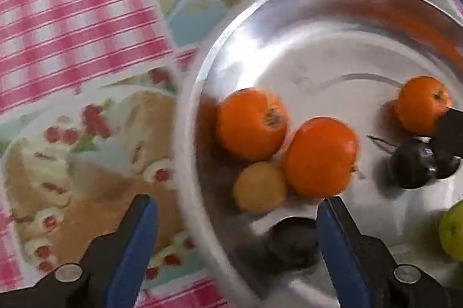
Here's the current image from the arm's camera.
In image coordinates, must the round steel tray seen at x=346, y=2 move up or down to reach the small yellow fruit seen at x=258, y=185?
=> down
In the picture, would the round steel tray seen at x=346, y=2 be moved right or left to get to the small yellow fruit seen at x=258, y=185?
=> left
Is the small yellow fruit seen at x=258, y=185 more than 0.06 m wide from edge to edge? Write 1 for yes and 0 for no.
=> 0
